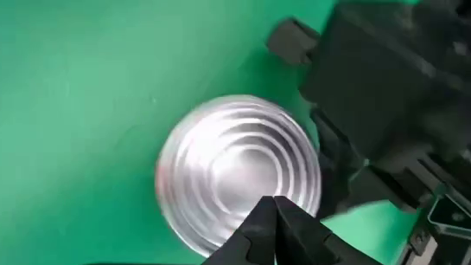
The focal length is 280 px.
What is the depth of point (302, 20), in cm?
20.2
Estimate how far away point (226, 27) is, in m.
0.175
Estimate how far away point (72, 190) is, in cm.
13.4
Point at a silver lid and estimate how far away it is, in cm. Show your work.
Location: (238, 155)
Edge pixels: (157, 198), (307, 140)
Size in pixels = √((307 − 157)² + (198 − 140)²) = 161 px
Real size ≈ 9.2 cm
Depth = focal length × real size / size in pixels = 280 × 9.2 / 161 = 16.0 cm
